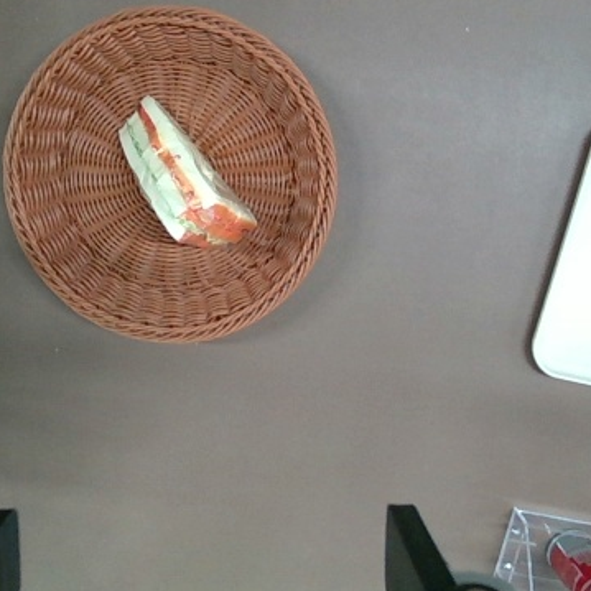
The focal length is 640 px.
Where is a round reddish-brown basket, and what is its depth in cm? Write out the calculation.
Position in the image: (93, 236)
Edges: (170, 7), (170, 341)
Apparent span = 341 - 7 = 334 px
Actual span ~ 29.3 cm
Depth = focal length * actual span / apparent span = 640 * 29.3 / 334 = 56.1 cm
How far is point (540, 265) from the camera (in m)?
0.633
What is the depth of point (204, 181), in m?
0.538
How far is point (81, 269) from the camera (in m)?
0.590
